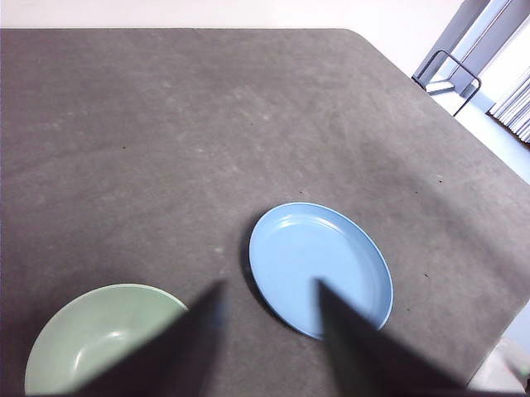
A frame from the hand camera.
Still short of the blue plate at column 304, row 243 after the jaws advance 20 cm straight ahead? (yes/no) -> Yes.
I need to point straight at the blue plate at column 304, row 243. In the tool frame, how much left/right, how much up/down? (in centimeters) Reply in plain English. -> It's 4.5 cm right and 17.1 cm down in the gripper's frame.
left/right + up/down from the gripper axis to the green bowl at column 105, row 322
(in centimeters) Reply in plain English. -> To line the gripper up with the green bowl at column 105, row 322 in its own frame, it should move 15.6 cm left and 16.2 cm down.
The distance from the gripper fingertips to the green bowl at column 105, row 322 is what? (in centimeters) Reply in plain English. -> Roughly 29.2 cm.
